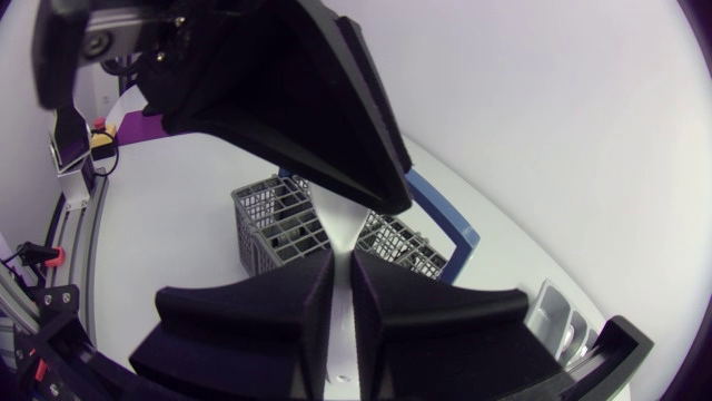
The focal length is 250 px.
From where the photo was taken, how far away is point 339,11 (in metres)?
1.005

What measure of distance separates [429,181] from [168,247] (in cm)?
59.6

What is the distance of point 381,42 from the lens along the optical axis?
86.1 centimetres

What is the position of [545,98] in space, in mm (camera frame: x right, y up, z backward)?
(499, 223, -456)

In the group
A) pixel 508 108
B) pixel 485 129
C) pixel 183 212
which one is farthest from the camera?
pixel 485 129

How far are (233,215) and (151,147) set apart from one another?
0.328 metres

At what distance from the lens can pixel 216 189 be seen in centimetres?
42.2

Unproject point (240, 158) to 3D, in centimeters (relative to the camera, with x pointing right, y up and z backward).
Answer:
(-23.0, 6.4, -52.0)

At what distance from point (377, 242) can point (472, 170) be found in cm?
55.7

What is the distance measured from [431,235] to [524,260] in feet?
0.841

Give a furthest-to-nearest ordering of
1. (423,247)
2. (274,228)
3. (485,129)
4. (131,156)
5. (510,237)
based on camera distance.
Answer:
(485,129) → (510,237) → (131,156) → (423,247) → (274,228)

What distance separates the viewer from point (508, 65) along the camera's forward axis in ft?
1.687

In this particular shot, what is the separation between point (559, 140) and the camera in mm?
452

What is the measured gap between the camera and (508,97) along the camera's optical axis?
1.778 ft

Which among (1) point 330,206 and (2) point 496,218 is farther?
(2) point 496,218

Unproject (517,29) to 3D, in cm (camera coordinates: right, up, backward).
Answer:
(45.5, 41.9, -45.4)

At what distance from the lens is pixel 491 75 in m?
0.566

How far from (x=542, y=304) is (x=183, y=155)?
808 mm

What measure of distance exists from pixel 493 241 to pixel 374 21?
0.896 metres

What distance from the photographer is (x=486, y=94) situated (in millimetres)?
594

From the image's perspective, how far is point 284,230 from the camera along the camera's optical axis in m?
0.238

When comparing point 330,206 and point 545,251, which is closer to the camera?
point 330,206
